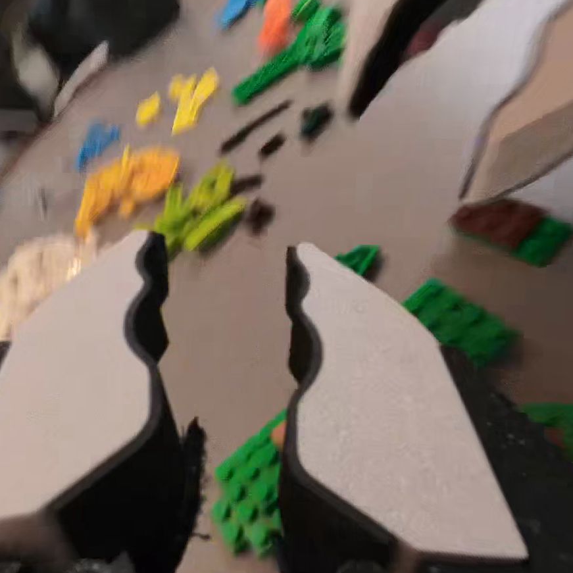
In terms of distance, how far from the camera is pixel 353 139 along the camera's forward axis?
9.71 inches

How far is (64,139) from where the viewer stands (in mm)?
389

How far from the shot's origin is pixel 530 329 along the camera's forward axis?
0.166 m

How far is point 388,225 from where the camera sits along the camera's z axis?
0.688 ft

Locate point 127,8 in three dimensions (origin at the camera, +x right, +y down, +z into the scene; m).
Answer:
(-0.127, -0.219, 0.402)

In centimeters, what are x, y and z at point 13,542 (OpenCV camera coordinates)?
(-3.3, 3.0, 5.9)

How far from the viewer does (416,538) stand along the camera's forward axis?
6.6 cm

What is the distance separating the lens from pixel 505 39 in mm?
243

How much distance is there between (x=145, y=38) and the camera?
426 mm

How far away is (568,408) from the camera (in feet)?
0.480

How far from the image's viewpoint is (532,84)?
0.131 metres

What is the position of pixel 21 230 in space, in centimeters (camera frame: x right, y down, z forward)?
(-18.2, -3.8, 33.7)
